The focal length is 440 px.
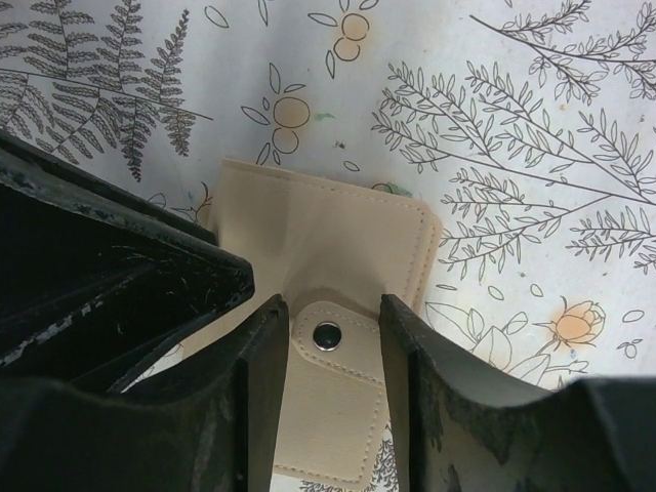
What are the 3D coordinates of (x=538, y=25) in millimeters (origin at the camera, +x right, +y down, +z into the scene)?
(74, -77, 153)

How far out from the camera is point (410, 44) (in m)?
0.154

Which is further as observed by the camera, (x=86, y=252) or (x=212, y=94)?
(x=212, y=94)

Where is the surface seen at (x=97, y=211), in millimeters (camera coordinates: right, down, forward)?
(-46, -7, 90)

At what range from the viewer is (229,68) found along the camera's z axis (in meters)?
0.156

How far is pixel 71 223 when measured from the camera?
0.089 m

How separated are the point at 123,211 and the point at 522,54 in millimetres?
140

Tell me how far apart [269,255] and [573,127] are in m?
0.118

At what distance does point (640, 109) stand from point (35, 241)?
0.189m

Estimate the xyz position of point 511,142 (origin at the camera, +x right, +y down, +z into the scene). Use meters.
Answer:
(0.066, -0.037, 0.158)

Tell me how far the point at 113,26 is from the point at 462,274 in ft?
0.498

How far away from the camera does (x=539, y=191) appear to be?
0.160 m

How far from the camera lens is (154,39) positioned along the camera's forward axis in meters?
0.155

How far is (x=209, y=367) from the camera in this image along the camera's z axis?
87mm

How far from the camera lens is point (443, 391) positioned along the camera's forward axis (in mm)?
72

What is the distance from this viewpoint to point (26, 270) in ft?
0.287

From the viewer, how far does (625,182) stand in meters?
0.160

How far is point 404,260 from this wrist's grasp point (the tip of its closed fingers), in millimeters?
29

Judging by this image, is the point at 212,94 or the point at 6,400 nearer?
the point at 6,400

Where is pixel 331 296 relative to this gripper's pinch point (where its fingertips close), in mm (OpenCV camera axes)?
(-1, -2, 6)

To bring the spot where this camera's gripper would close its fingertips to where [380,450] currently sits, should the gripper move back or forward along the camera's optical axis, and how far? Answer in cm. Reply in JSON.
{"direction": "forward", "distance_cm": 2.4}

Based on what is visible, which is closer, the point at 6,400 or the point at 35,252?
the point at 6,400

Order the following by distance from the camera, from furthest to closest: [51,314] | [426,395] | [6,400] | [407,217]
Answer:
[407,217]
[51,314]
[426,395]
[6,400]

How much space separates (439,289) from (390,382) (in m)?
0.048

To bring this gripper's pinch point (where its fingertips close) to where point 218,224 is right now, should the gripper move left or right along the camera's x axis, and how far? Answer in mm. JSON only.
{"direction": "left", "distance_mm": 40}

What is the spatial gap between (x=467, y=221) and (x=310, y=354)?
2.95 inches

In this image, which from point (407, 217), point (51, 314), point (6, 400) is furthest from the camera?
point (407, 217)
